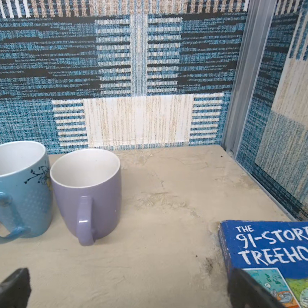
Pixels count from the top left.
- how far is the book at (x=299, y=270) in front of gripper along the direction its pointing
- 72 mm.
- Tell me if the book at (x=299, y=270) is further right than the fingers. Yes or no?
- Yes.
